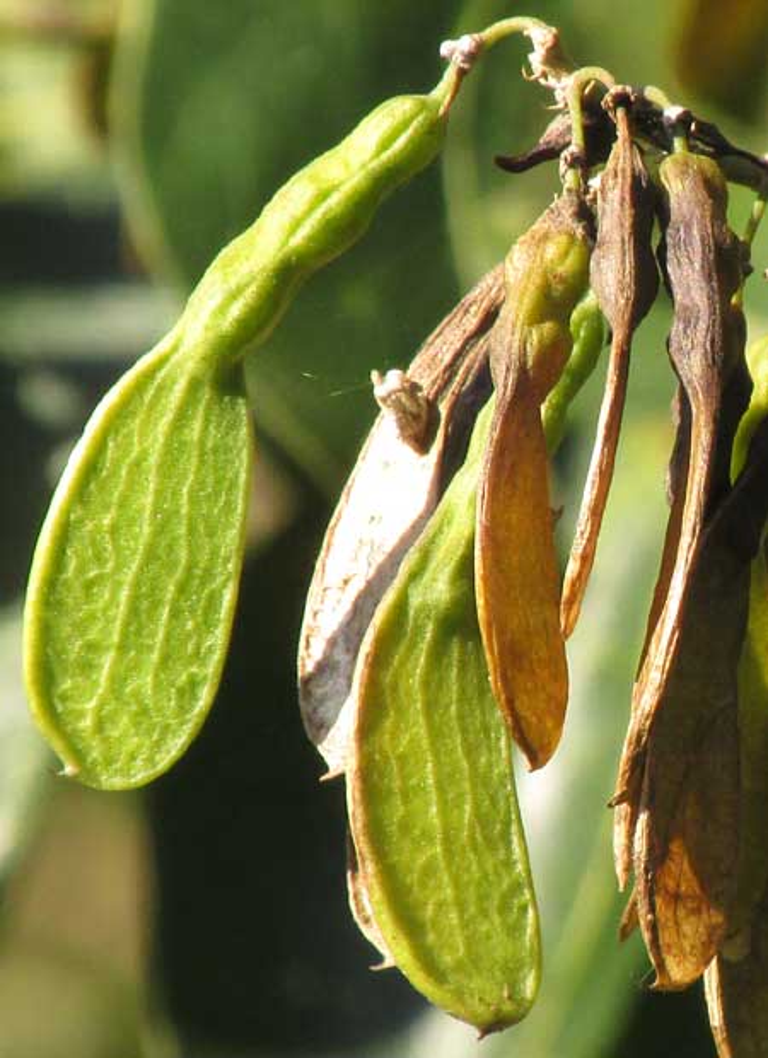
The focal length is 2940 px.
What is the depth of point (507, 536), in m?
0.109
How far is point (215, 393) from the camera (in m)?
0.120
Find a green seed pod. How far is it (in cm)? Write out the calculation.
Position in the image: (185, 478)
Endpoints: (67, 770), (451, 69)
Size in pixels = sqrt((451 - 67)^2 + (770 - 69)^2) = 799 px
Real size ≈ 3.2 cm
Depth = focal length * real size / size in pixels = 2940 * 3.2 / 799 = 11.8 cm
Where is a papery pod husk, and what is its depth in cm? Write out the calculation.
Position in the image: (697, 429)
Endpoints: (625, 879), (717, 168)
Size in pixels = sqrt((717 - 625)^2 + (879 - 168)^2) = 717 px
Real size ≈ 2.7 cm
Depth = focal length * real size / size in pixels = 2940 * 2.7 / 717 = 11.1 cm
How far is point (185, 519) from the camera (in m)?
0.117
